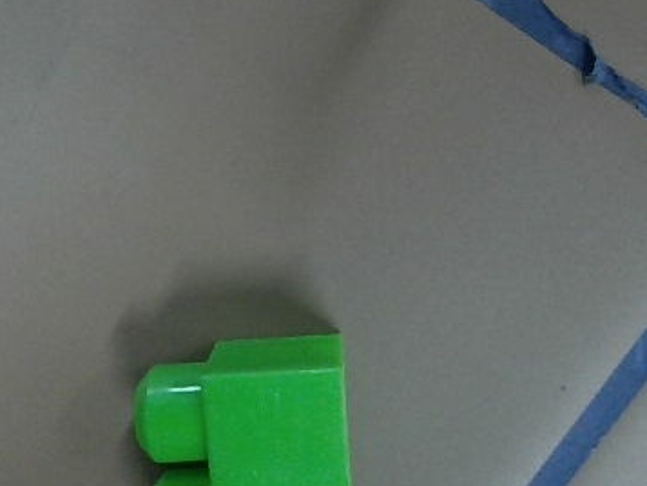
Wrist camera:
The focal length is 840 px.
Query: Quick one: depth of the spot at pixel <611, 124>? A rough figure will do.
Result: It's roughly 23 cm from the lens.
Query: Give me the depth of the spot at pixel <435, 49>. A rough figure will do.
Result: The depth is 23 cm.
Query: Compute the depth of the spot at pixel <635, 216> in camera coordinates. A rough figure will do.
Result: Looks like 24 cm.
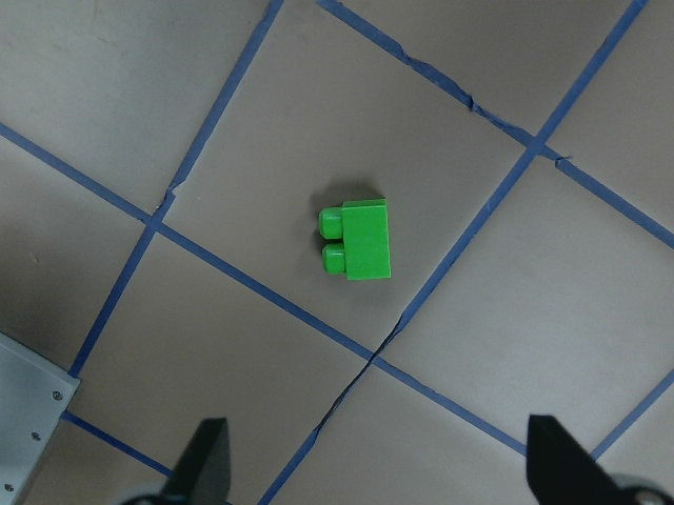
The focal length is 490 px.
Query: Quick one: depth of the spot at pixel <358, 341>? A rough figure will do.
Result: It's roughly 46 cm from the lens.
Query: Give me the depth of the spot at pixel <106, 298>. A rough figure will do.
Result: The depth is 47 cm.
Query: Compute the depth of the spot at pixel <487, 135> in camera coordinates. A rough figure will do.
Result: Looks like 40 cm.
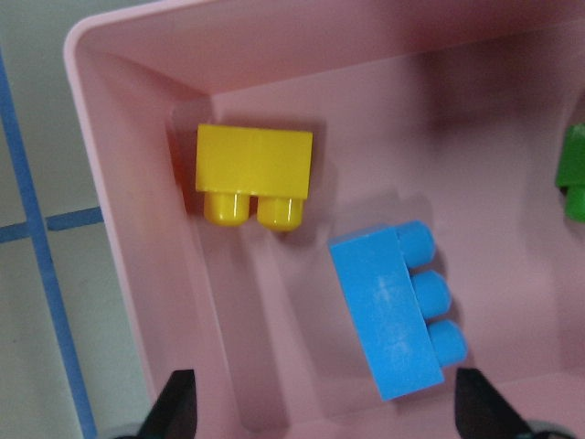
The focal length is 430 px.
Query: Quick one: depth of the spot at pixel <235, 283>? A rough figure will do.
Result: It's roughly 27 cm from the lens.
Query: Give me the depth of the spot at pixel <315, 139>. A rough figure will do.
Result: The depth is 26 cm.
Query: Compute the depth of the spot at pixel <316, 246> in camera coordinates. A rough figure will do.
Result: Looks like 27 cm.
